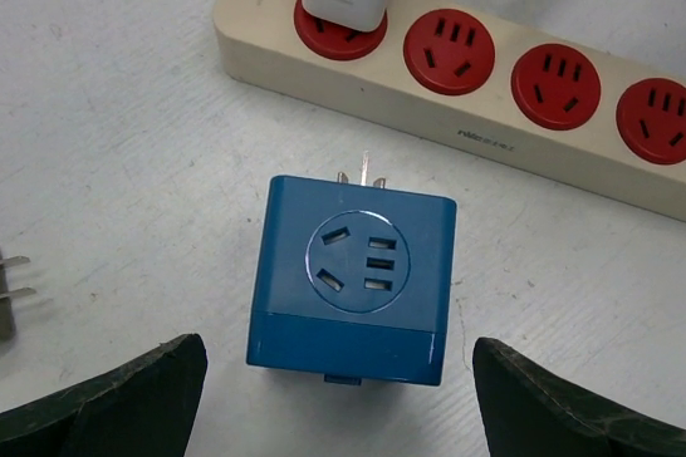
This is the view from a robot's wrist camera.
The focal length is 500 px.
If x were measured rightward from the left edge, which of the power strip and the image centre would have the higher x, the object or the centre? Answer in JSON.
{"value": "the object"}

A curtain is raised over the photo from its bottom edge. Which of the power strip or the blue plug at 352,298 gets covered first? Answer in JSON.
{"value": "the blue plug"}

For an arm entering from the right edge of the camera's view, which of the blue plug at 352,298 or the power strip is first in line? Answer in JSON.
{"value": "the power strip"}

